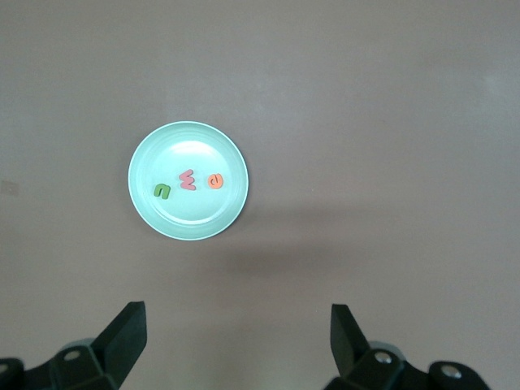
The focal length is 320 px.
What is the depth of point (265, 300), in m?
0.58
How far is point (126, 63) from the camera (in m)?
0.52
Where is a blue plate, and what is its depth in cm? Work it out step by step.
Position in the image: (188, 182)
Opposite edges: (128, 180), (248, 180)
Apparent size = 248 − 128 = 120 px
Physical size ≈ 19.8 cm
Distance from the camera = focal length × physical size / apparent size = 320 × 19.8 / 120 = 52.8 cm
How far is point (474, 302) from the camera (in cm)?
58.7
